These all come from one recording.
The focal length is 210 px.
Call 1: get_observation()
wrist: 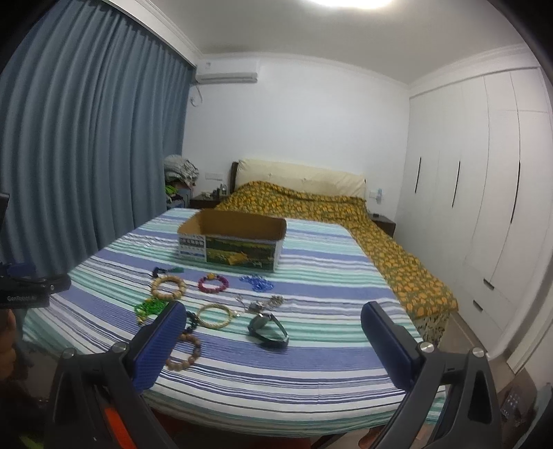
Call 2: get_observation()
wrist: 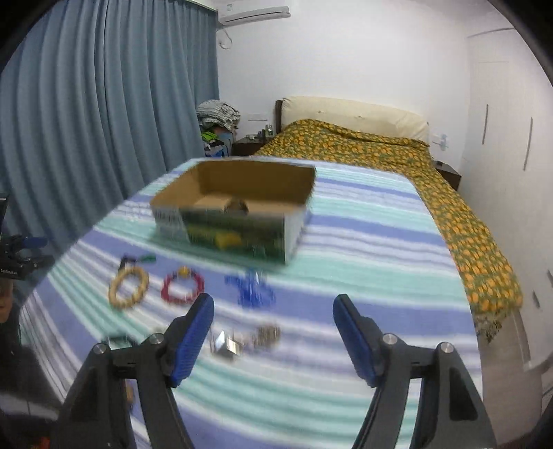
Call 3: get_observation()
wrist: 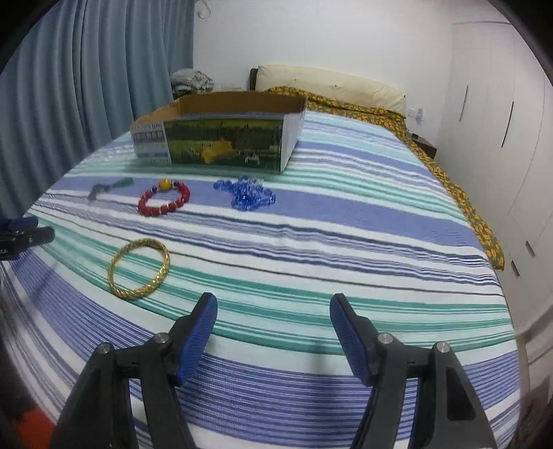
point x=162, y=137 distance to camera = 28cm.
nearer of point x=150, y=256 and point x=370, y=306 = Point x=370, y=306.
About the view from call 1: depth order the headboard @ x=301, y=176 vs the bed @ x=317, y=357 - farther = The headboard.
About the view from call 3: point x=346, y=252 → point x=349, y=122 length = 58cm.
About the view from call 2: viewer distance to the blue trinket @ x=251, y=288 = 29cm.
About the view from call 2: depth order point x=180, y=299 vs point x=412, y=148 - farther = Point x=412, y=148.
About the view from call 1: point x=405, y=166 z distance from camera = 252cm.
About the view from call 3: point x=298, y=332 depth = 13cm.
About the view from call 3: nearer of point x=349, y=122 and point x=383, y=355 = Point x=383, y=355.
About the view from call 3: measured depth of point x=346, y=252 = 19cm.
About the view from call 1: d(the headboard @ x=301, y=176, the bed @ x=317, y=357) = 242cm.
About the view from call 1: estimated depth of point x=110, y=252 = 52cm.
